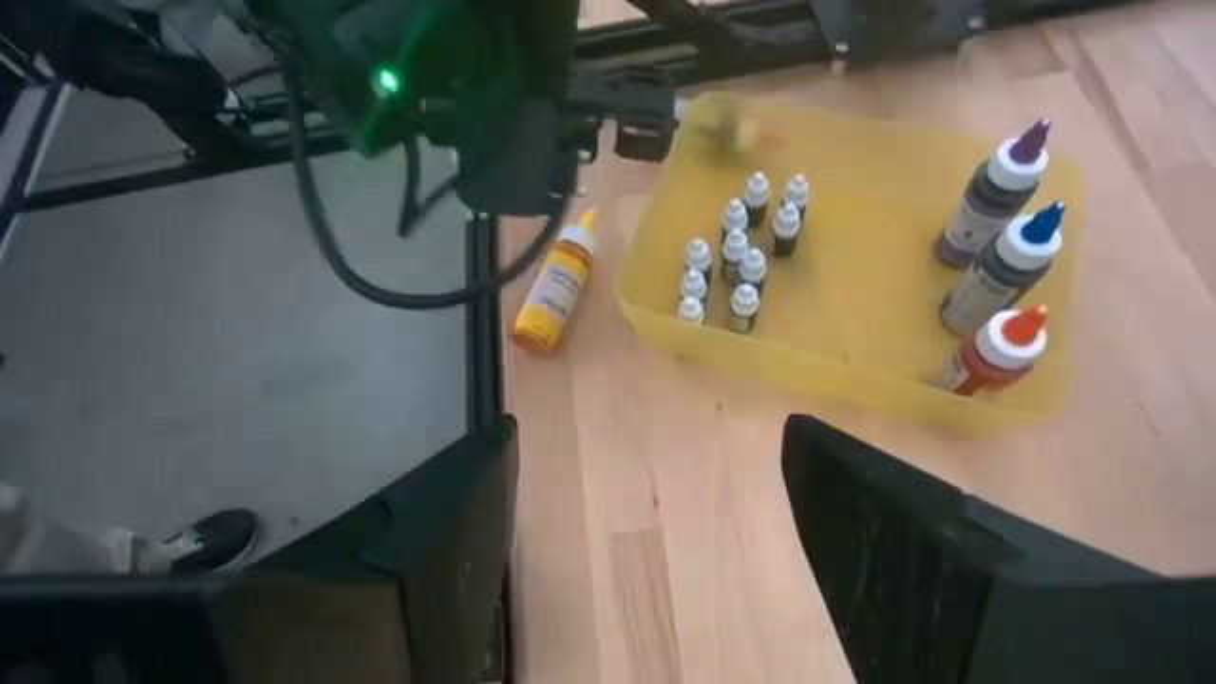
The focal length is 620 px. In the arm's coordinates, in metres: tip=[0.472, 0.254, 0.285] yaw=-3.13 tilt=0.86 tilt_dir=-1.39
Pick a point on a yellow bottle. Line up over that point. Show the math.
Yellow bottle: pixel (551, 301)
Spot straight below the gripper: (717, 596)
Gap right in the picture ~ -0.098 m
Gap up in the picture ~ 0.191 m
Picture right, in the arm's axes = (cos(yaw), sin(yaw)) = (cos(-3.13), sin(-3.13)) = (-1.000, -0.012)
Picture up, in the arm's axes = (-sin(yaw), cos(yaw)) = (0.012, -1.000)
Move = gap right * picture right + gap up * picture up = -0.098 * (-1.000, -0.012) + 0.191 * (0.012, -1.000) = (0.100, -0.190) m
New position = tip + move = (0.472, 0.254) + (0.100, -0.190) = (0.572, 0.064) m
Length of the move = sqrt(0.100**2 + (-0.190)**2) = 0.215 m
Lined up before moving (within 0.02 m)? 0.215 >= 0.02, so no
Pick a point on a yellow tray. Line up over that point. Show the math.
Yellow tray: pixel (850, 342)
Spot straight below the gripper: (717, 596)
Gap right in the picture ~ 0.101 m
Gap up in the picture ~ 0.158 m
Picture right, in the arm's axes = (cos(yaw), sin(yaw)) = (cos(-3.13), sin(-3.13)) = (-1.000, -0.012)
Picture up, in the arm's axes = (-sin(yaw), cos(yaw)) = (0.012, -1.000)
Move = gap right * picture right + gap up * picture up = 0.101 * (-1.000, -0.012) + 0.158 * (0.012, -1.000) = (-0.099, -0.159) m
New position = tip + move = (0.472, 0.254) + (-0.099, -0.159) = (0.373, 0.095) m
Length of the move = sqrt((-0.099)**2 + (-0.159)**2) = 0.187 m
Lined up before moving (within 0.02 m)? 0.187 >= 0.02, so no
